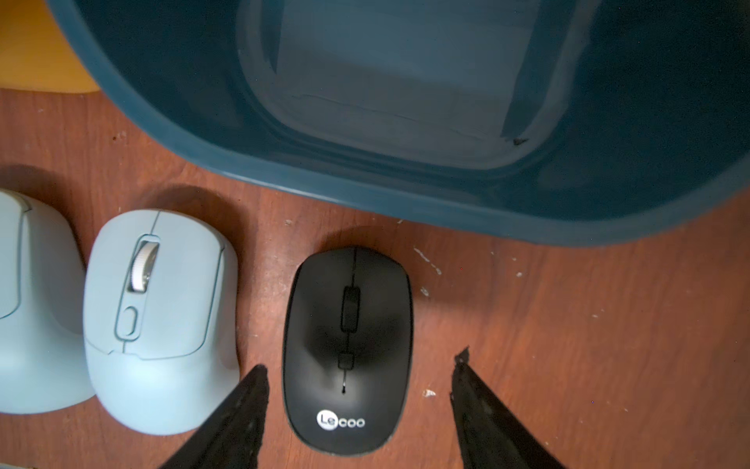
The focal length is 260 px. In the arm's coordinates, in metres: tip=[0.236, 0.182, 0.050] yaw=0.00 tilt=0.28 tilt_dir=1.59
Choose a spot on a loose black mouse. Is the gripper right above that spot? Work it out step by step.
Loose black mouse: at (349, 308)
Going straight down, the gripper lands at: (368, 355)
Error right in the picture ≈ -0.008 m
Error up in the picture ≈ 0.018 m
Picture right, in the arm's axes = (cos(yaw), sin(yaw)) = (cos(0.00), sin(0.00)) = (1.000, 0.000)
Picture up, in the arm's axes = (-sin(yaw), cos(yaw)) = (0.000, 1.000)
Move = error right × picture right + error up × picture up = -0.008 × (1.000, 0.000) + 0.018 × (0.000, 1.000) = (-0.008, 0.018) m
Goal = tip + move = (0.236, 0.182) + (-0.008, 0.018) = (0.228, 0.200) m
Distance to move = √((-0.008)² + 0.018²) = 0.01970 m
Lined up (within 0.02 m)? 0.01970 < 0.02, so yes
